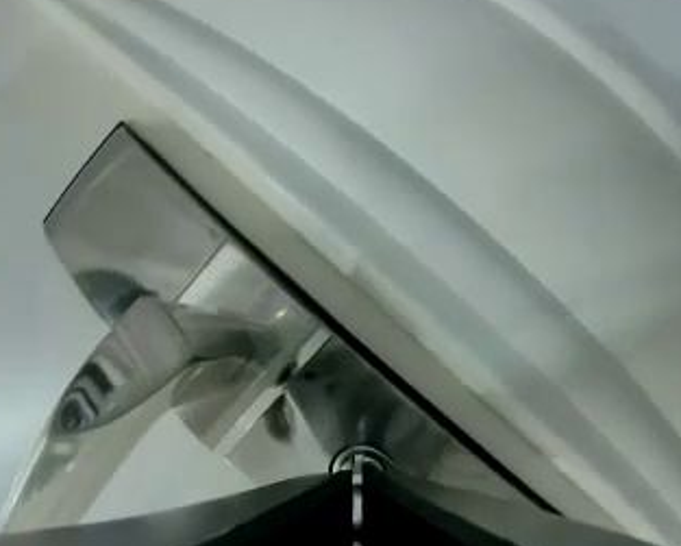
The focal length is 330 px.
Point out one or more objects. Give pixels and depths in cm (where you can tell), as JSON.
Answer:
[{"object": "long lock plate", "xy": [231, 299], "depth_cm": 11.8}, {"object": "handle", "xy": [131, 357], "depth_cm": 6.6}, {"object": "round lock cylinder", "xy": [357, 464]}]

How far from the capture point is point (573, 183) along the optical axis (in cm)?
8.5

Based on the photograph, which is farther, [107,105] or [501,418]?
[107,105]

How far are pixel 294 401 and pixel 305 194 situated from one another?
0.234 feet

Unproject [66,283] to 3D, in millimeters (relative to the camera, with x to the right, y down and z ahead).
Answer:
(-139, 2, 141)

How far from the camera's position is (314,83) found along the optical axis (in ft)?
0.349

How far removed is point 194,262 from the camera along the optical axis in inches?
4.92

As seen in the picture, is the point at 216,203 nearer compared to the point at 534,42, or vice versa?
the point at 534,42

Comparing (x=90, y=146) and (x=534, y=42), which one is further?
(x=90, y=146)

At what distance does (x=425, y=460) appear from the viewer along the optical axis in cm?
10.4

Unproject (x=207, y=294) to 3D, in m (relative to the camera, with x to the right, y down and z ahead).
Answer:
(-0.050, 0.008, 0.120)

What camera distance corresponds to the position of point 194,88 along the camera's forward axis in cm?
11.7

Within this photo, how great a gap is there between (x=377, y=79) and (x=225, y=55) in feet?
0.203

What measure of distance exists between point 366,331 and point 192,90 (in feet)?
0.378

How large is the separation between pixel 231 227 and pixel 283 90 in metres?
0.057

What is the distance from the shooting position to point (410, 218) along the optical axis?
9.9 centimetres

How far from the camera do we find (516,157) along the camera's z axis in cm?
9.0

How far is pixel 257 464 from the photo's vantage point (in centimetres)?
11.1
